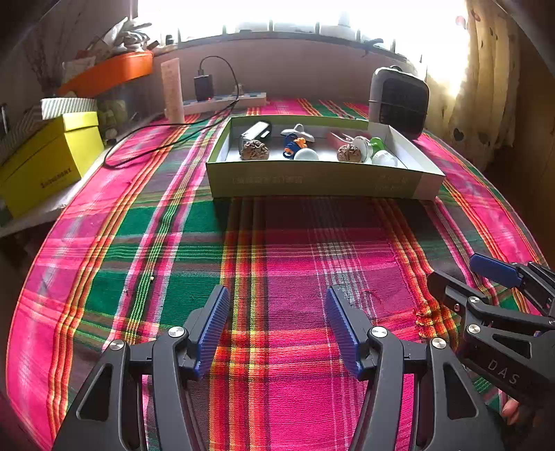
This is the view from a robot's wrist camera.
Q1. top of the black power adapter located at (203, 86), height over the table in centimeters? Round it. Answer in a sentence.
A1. Measured up from the table, the highest point of the black power adapter located at (203, 86) is at 9 cm.

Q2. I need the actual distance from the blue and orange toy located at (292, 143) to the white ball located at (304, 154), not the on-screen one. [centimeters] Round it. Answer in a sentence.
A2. The Euclidean distance from the blue and orange toy located at (292, 143) to the white ball located at (304, 154) measures 4 cm.

